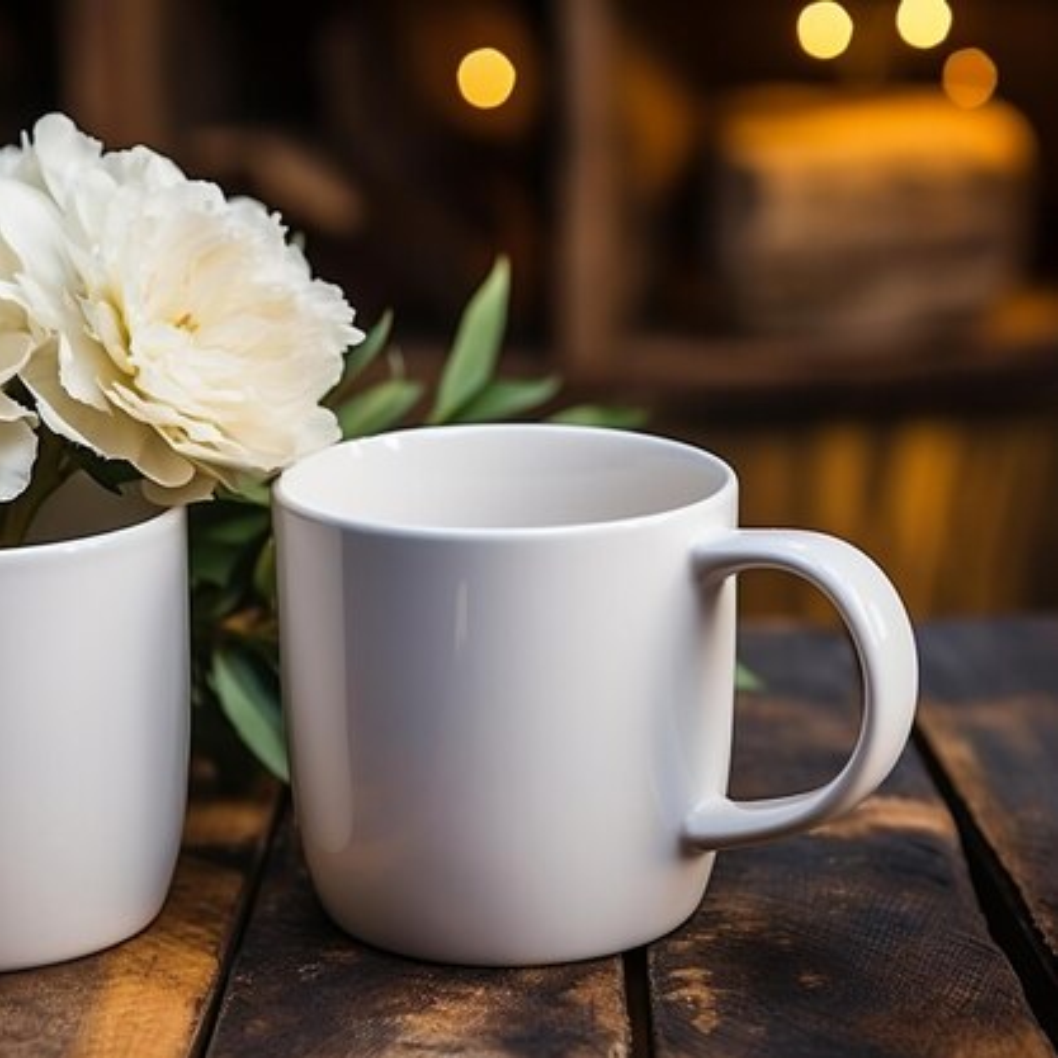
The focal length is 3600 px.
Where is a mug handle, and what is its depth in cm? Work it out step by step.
Position in the image: (876, 676)
Opposite edges: (803, 828), (835, 539)
Span in the image = sqrt((835 - 803)**2 + (828 - 539)**2) = 291 px
Real span ~ 5.4 cm
Depth = focal length * real span / span in the image = 3600 * 5.4 / 291 = 66.8 cm
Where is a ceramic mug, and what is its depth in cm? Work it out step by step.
Position in the image: (539, 683)
Opposite edges: (285, 704), (914, 658)
Span in the image = sqrt((914 - 285)**2 + (704 - 658)**2) = 631 px
Real span ~ 11.9 cm
Depth = focal length * real span / span in the image = 3600 * 11.9 / 631 = 67.9 cm
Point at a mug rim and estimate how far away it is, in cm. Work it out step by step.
Position in the image: (493, 534)
Opposite edges: (275, 488), (737, 478)
Span in the image = sqrt((737 - 275)**2 + (488 - 478)**2) = 462 px
Real span ~ 8.7 cm
Depth = focal length * real span / span in the image = 3600 * 8.7 / 462 = 67.8 cm
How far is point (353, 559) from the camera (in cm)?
66.8
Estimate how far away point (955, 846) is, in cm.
75.2
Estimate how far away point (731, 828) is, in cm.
68.2
